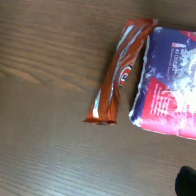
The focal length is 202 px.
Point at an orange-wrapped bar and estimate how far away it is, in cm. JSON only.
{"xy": [119, 72], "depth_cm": 29.0}
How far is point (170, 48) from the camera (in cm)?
25.2
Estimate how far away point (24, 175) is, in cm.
31.8
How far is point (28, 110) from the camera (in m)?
0.327
